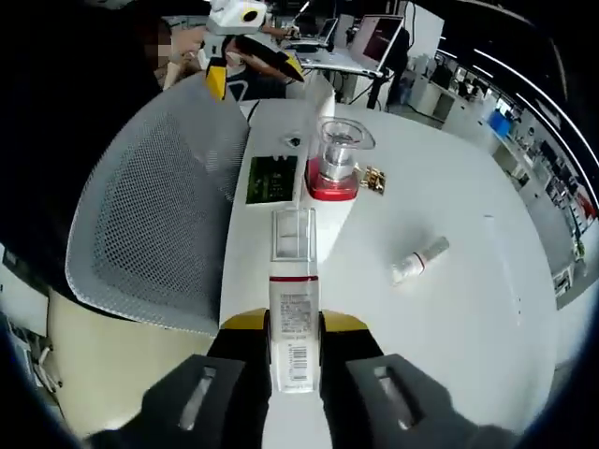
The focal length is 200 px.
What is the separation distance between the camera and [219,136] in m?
0.327

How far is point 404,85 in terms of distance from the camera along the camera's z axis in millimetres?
2552

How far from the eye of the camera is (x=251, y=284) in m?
0.214

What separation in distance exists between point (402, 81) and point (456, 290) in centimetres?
391.8

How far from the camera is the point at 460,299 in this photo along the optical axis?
214 millimetres

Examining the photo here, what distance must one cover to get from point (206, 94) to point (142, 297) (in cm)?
34.7

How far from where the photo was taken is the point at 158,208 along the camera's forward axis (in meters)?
0.185

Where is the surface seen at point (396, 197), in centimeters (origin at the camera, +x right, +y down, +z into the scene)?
(17.3, -4.5, 31.7)

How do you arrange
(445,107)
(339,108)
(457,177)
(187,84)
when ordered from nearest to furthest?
(187,84), (457,177), (339,108), (445,107)

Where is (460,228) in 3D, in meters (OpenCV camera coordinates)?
(0.324, 0.010, 0.294)

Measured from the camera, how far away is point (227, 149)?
1.131 ft

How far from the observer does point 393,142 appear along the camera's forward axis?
1.422 feet

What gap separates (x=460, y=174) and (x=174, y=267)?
0.672 meters

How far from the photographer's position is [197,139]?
272 mm

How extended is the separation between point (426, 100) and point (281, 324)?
12.823ft

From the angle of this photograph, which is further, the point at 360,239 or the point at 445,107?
the point at 445,107

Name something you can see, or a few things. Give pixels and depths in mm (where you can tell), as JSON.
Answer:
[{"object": "small bottle", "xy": [419, 259], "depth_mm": 219}, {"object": "white tube", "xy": [294, 323], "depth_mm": 99}, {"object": "grey mesh chair", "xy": [154, 206]}]

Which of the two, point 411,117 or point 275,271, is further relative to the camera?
point 411,117
